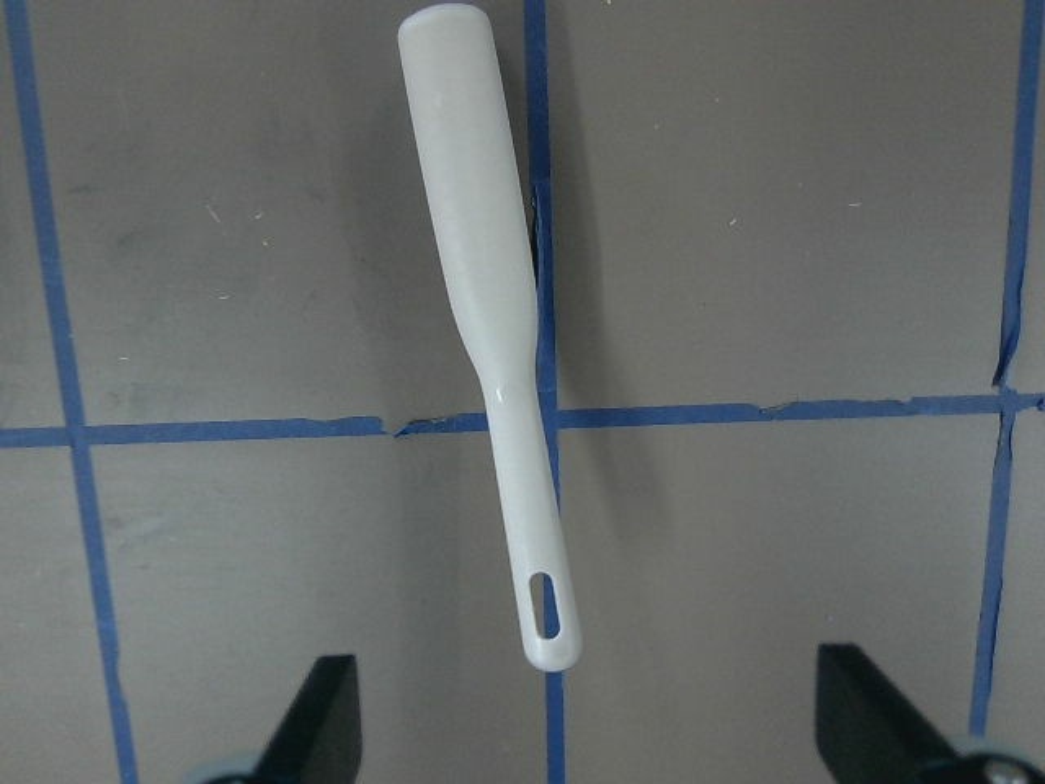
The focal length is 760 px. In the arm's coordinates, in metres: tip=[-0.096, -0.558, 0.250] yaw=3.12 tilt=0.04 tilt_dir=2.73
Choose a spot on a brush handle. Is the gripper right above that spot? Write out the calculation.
Brush handle: at (454, 93)
Spot straight below the gripper: (545, 487)
Error right in the image ≈ -0.034 m
Error up in the image ≈ 0.162 m
Image right, in the arm's axes = (cos(yaw), sin(yaw)) = (cos(3.12), sin(3.12)) = (-1.000, 0.022)
Image up, in the arm's axes = (-sin(yaw), cos(yaw)) = (-0.022, -1.000)
Move = error right × image right + error up × image up = -0.034 × (-1.000, 0.022) + 0.162 × (-0.022, -1.000) = (0.030, -0.163) m
Target = tip + move = (-0.096, -0.558) + (0.030, -0.163) = (-0.066, -0.721) m
Length of the move = √(0.030² + (-0.163)²) = 0.166 m
Lined up (within 0.02 m)? 0.166 ≥ 0.02, so no
